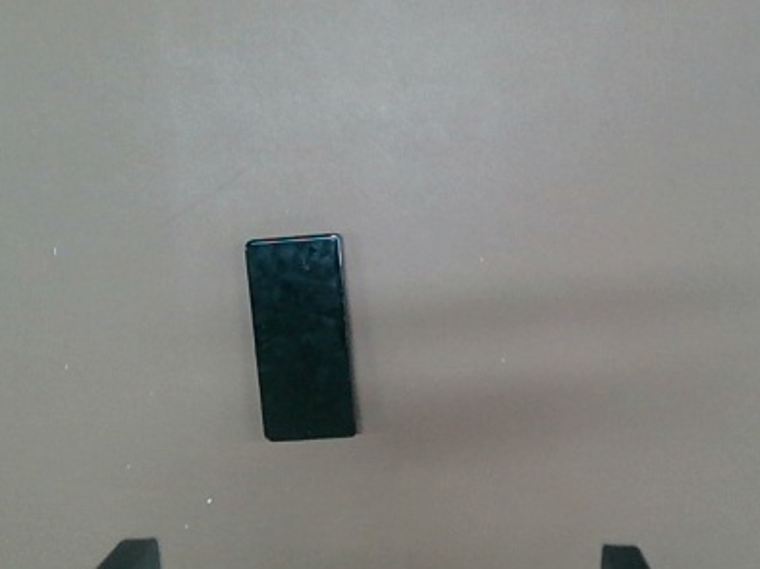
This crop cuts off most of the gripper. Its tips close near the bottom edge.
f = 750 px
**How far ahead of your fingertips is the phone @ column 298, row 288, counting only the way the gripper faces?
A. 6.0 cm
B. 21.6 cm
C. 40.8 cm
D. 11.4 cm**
C. 40.8 cm

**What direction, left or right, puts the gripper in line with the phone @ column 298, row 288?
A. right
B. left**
B. left

